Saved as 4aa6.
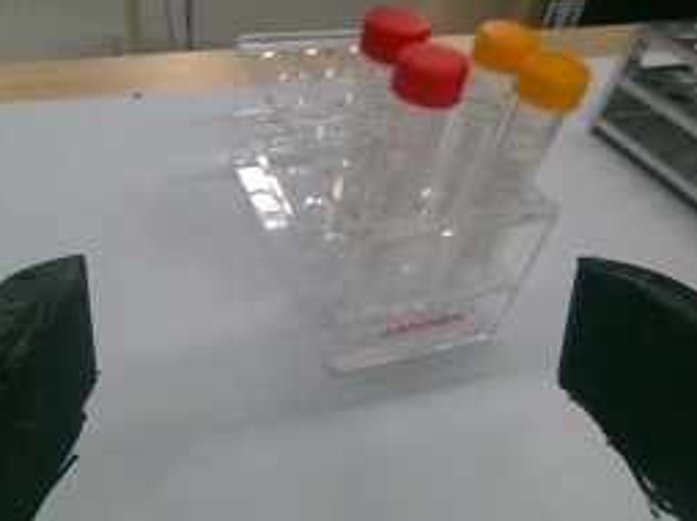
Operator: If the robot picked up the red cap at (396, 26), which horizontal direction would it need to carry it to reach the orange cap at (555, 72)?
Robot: right
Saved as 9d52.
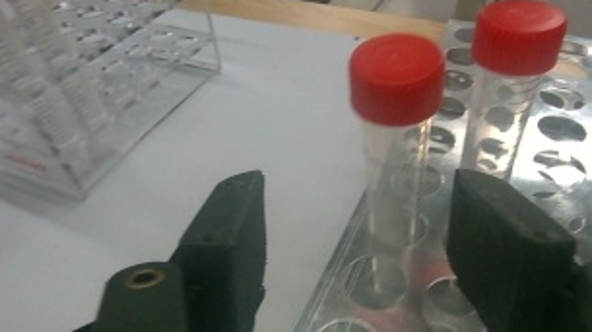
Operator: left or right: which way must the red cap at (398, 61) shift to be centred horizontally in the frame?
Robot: left
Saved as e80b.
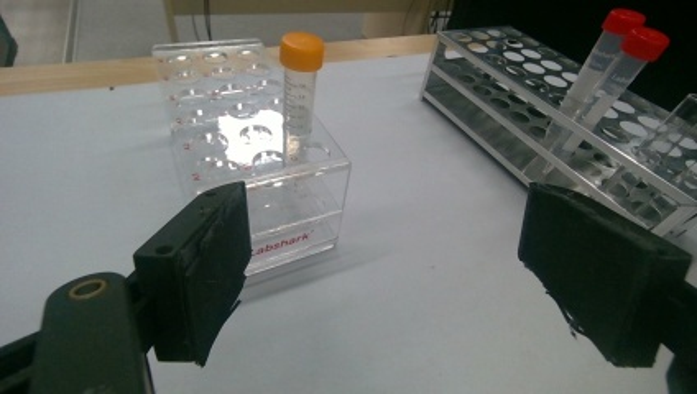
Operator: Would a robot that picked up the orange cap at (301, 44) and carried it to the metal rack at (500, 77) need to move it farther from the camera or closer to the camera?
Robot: farther
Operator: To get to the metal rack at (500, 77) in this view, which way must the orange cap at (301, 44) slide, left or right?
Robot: right
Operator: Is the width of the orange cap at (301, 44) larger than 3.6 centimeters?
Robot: no
